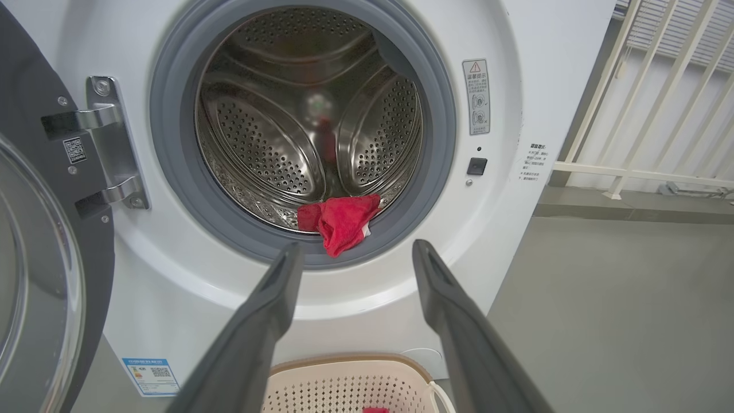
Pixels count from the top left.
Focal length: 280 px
How far off is the point at (588, 228) from whoever took this picture?
A. 2636 mm B. 1480 mm
B
How far are the point at (498, 81) and the point at (588, 228) from each other?
A. 1606 mm B. 2993 mm C. 862 mm
A
Please tell me the depth of the point at (498, 81) as seen from the camera.
A. 135 mm B. 284 mm C. 600 mm
B
Tell me the distance from the viewpoint to the point at (515, 280).
A. 1946 mm B. 966 mm
B
how far away is the point at (186, 162) from the camera in this shot
A. 2600 mm B. 1281 mm C. 311 mm D. 631 mm
C
please estimate depth for the point at (609, 342)
A. 3891 mm B. 1787 mm C. 820 mm
C
what's the real distance the point at (557, 349) to the point at (668, 390)
A. 500 mm B. 747 mm C. 335 mm D. 1117 mm
C
